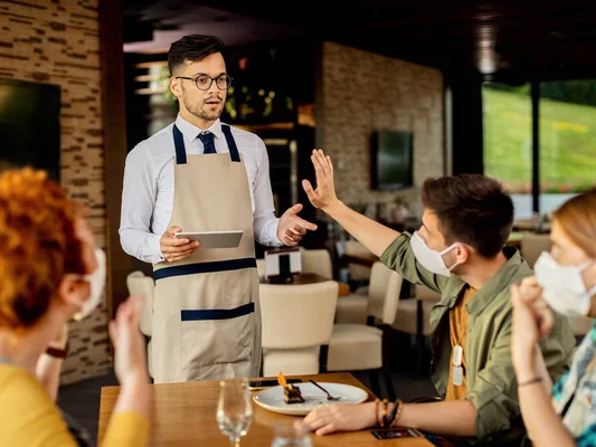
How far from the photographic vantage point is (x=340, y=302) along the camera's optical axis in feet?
19.9

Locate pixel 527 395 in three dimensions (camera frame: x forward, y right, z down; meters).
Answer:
(1.55, 0.45, 0.34)

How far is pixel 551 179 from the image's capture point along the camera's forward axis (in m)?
13.2

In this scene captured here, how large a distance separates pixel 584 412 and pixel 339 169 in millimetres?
8442

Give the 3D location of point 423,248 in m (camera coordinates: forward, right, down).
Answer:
(2.12, 0.34, 0.07)

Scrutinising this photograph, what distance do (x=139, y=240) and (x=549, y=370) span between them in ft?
4.88

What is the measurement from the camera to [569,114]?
13258 millimetres

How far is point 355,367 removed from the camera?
188 inches

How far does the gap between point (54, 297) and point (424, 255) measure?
3.66 feet

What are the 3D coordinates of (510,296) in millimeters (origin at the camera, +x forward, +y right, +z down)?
(2025, 551, 190)

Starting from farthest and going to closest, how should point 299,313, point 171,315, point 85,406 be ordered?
1. point 85,406
2. point 299,313
3. point 171,315

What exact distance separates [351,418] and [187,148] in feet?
4.56

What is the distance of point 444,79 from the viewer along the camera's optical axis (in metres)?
12.6

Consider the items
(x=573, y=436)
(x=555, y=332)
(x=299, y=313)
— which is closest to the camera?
(x=573, y=436)

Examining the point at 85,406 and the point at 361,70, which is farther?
the point at 361,70

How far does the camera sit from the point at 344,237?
9.42 m

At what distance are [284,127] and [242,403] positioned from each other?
8.34m

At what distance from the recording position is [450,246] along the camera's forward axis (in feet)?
6.84

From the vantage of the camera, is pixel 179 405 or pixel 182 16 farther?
pixel 182 16

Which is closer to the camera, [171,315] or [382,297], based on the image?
[171,315]

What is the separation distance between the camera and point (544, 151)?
13198 mm

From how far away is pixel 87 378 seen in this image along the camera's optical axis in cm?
594

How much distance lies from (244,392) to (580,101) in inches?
507
